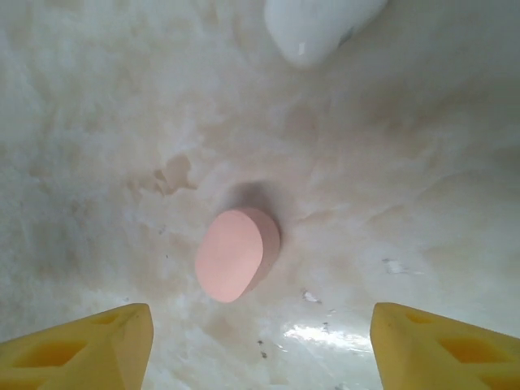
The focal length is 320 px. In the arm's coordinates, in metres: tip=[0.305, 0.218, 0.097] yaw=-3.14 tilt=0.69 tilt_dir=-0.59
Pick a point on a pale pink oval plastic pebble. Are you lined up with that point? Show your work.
Pale pink oval plastic pebble: at (238, 254)
Where the gripper would land, going straight down: (357, 253)
Error right in the picture ≈ -0.058 m
Error up in the picture ≈ -0.004 m
Picture right, in the arm's axes = (cos(yaw), sin(yaw)) = (cos(-3.14), sin(-3.14)) = (-1.000, -0.002)
Picture up, in the arm's axes = (-sin(yaw), cos(yaw)) = (0.002, -1.000)
Move = error right × picture right + error up × picture up = -0.058 × (-1.000, -0.002) + (-0.004) × (0.002, -1.000) = (0.058, 0.004) m
New position = tip + move = (0.305, 0.218) + (0.058, 0.004) = (0.363, 0.222) m
Length of the move = √(0.058² + 0.004²) = 0.058 m
Lined up (within 0.02 m)? 0.058 ≥ 0.02, so no
